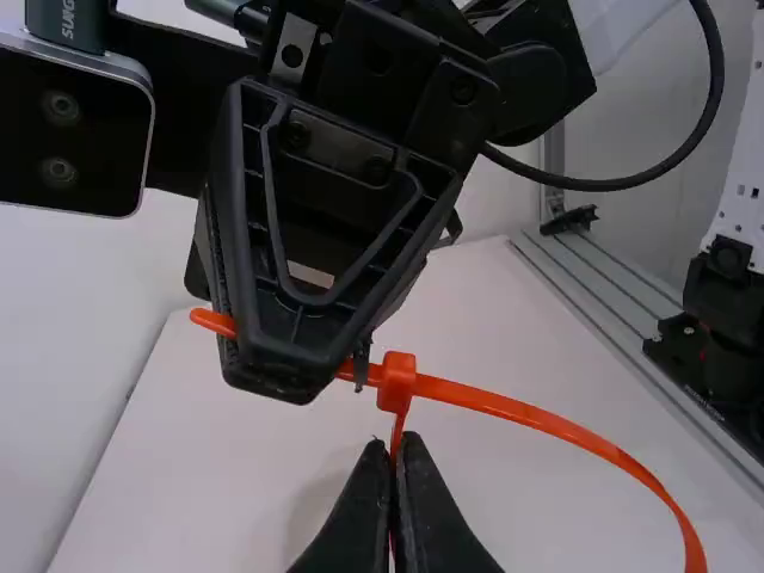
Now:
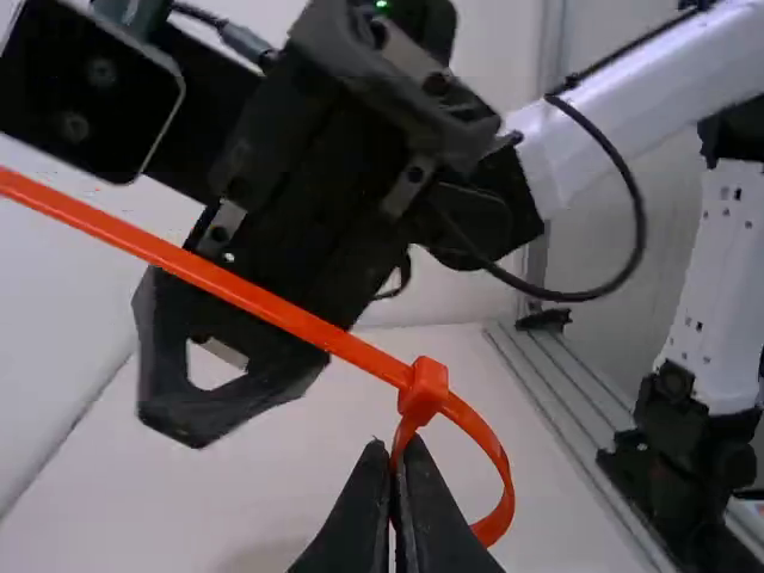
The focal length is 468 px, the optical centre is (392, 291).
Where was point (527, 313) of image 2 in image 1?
[550, 217]
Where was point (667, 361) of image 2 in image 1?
[719, 236]
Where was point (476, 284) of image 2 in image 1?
[491, 197]
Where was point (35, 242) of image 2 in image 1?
[46, 227]
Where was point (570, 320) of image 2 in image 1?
[596, 217]
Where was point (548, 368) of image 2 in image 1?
[580, 268]
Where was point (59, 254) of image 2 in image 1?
[72, 236]
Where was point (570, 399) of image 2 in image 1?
[606, 295]
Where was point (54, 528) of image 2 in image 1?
[135, 488]
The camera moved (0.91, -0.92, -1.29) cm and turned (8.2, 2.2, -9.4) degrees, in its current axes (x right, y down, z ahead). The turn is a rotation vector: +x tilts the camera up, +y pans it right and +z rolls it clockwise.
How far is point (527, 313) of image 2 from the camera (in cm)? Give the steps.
Same point in image 1: (550, 217)
Lens distortion: small
Without the rotation = (550, 217) rotated by (-8.2, -2.2, 9.4) degrees = (533, 309)
Parallax in x = 533 - 527 = 6 px, too small to triangulate
Depth ~ 93.7 cm
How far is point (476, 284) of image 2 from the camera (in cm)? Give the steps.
Same point in image 1: (491, 197)
Lens distortion: small
Without the rotation = (491, 197) rotated by (-8.2, -2.2, 9.4) degrees = (479, 281)
Parallax in x = 479 - 476 = 3 px, too small to triangulate
Depth ~ 96.4 cm
